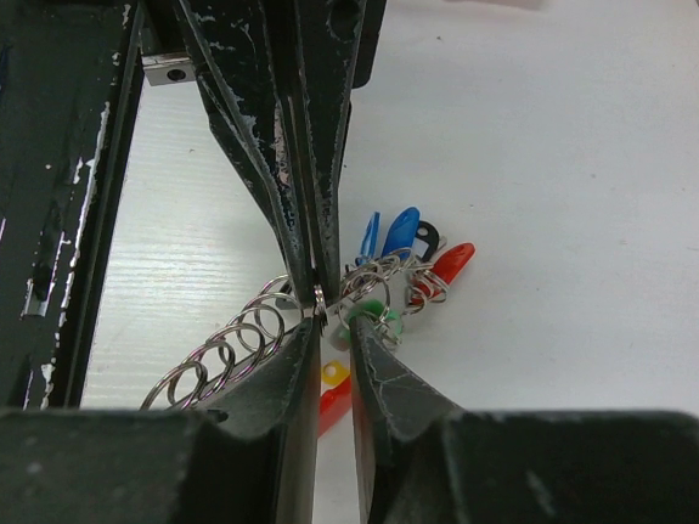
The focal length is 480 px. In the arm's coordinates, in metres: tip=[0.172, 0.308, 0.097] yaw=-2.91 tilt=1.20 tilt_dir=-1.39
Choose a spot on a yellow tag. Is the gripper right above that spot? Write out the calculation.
Yellow tag: pixel (334, 372)
Where the gripper would land: (316, 359)
Error right in the picture ≈ 0.009 m
Error up in the picture ≈ -0.007 m
Picture right, in the arm's axes = (cos(yaw), sin(yaw)) = (cos(-2.91), sin(-2.91)) = (-0.973, -0.230)
Picture up, in the arm's axes = (-sin(yaw), cos(yaw)) = (0.230, -0.973)
Move = error right × picture right + error up × picture up = 0.009 × (-0.973, -0.230) + (-0.007) × (0.230, -0.973) = (-0.010, 0.005) m
Target = tip + move = (0.172, 0.308) + (-0.010, 0.005) = (0.162, 0.313) m
Distance to move = √((-0.010)² + 0.005²) = 0.011 m
Lined up (within 0.02 m)? 0.011 < 0.02, so yes
